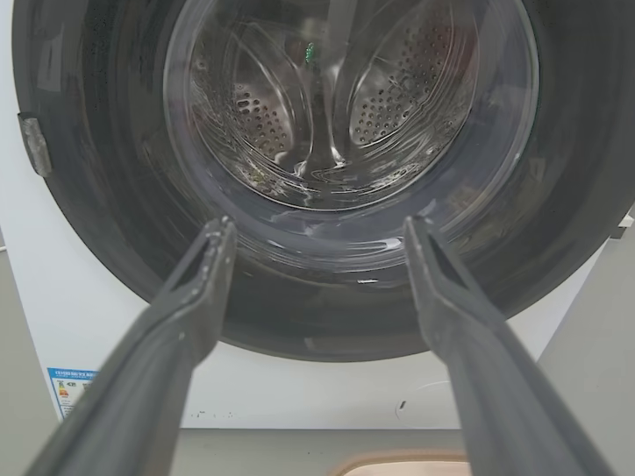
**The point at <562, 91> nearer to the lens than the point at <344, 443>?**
yes

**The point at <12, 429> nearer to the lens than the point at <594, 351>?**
yes

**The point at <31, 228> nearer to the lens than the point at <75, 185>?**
no

